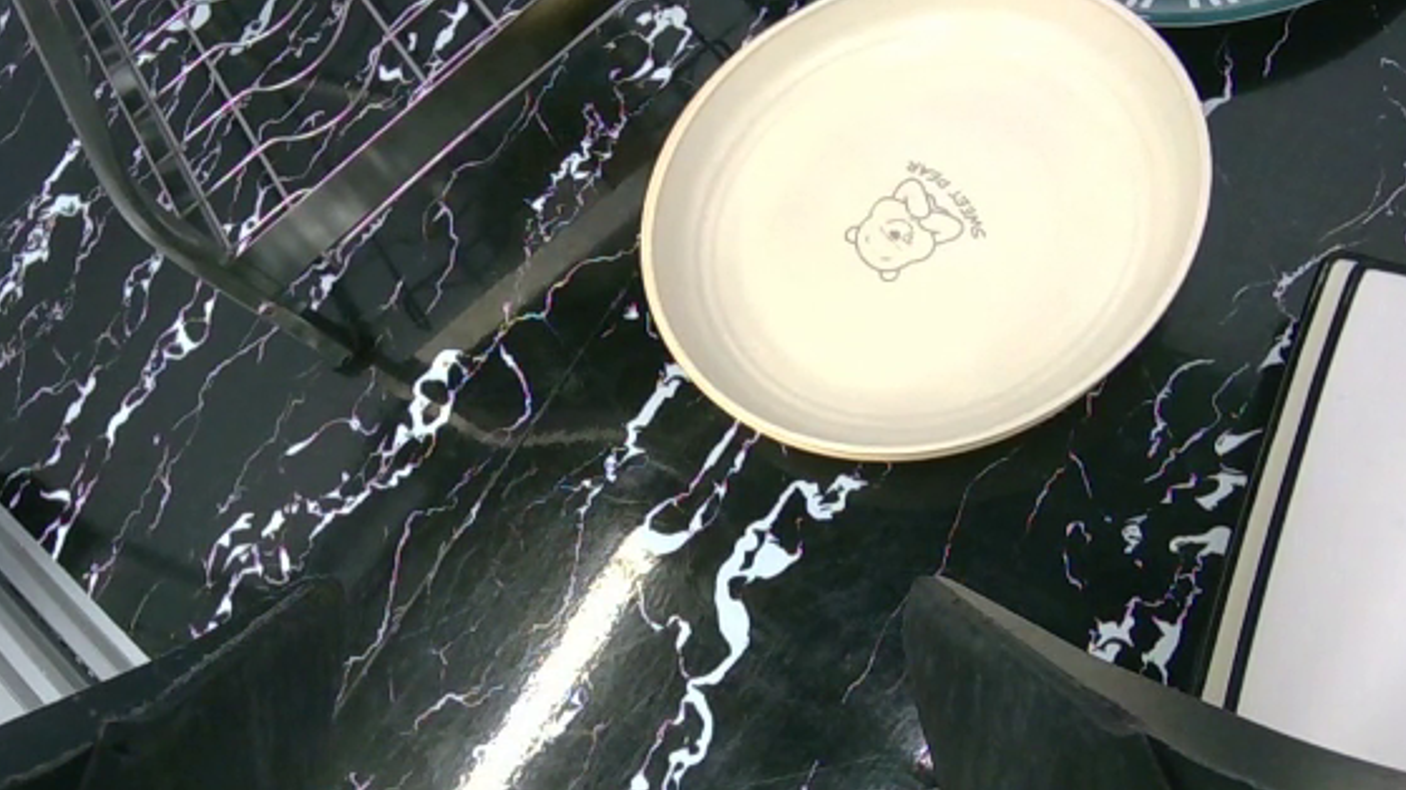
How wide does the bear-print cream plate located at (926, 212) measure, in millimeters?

approximately 198 mm

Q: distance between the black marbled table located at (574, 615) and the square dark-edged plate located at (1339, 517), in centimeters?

approximately 26.2 cm

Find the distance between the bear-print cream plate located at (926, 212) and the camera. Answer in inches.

approximately 14.7 in

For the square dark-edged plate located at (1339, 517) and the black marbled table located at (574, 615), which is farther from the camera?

the black marbled table

